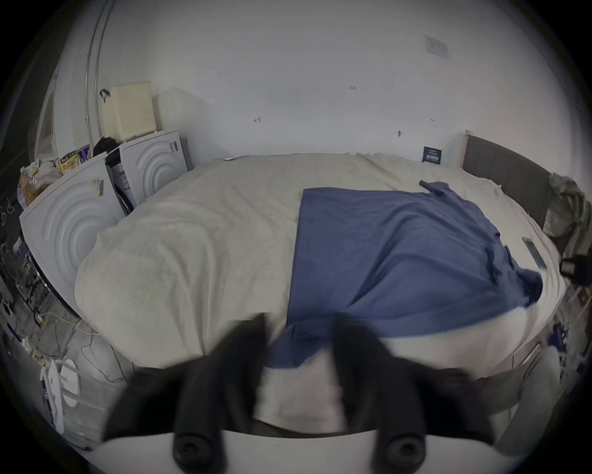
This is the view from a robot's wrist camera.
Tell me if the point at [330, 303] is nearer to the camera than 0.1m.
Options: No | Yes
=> No
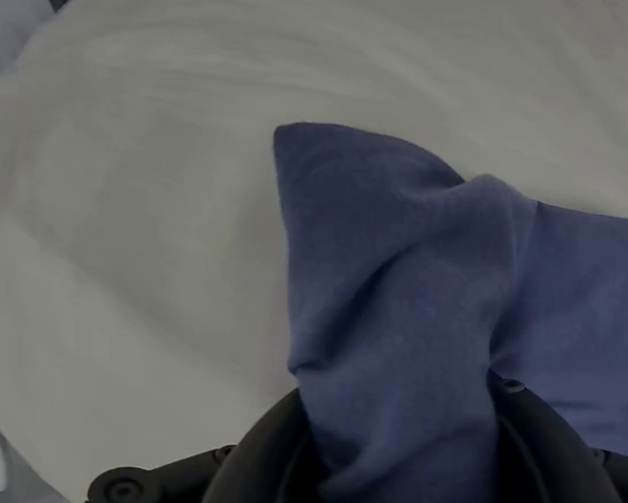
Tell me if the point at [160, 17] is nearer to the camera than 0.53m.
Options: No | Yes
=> Yes
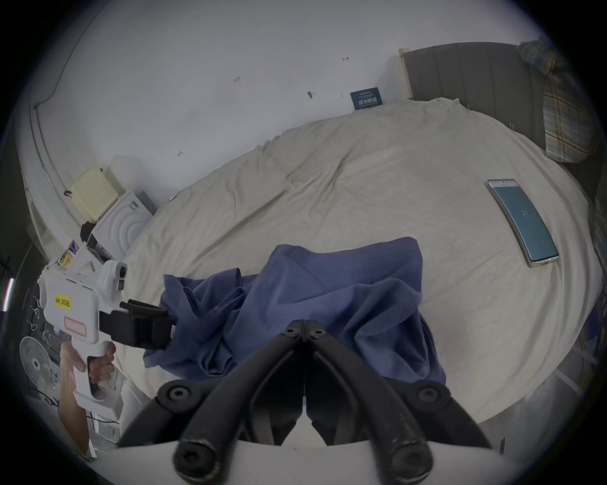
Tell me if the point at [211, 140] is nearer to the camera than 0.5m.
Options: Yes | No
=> No
